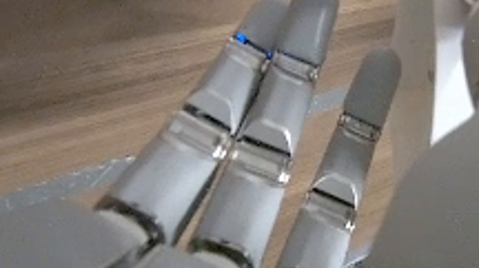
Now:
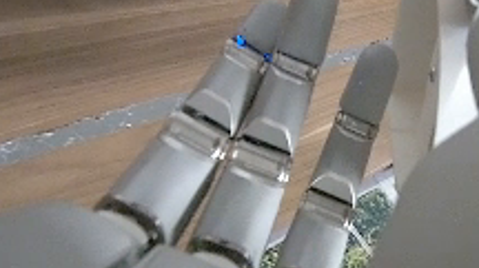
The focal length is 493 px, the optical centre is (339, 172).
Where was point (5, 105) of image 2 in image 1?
hidden
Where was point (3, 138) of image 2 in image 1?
hidden
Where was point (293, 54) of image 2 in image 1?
moved
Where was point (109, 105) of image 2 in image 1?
hidden
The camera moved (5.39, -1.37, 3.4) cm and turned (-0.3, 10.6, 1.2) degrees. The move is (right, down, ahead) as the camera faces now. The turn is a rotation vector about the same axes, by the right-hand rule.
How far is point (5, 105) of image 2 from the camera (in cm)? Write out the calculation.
Match in image 1: hidden, so can't triangulate
Estimated depth ~ 26.6 cm
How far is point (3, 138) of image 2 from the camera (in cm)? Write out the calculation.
Match in image 1: hidden, so can't triangulate
Estimated depth ~ 27.7 cm
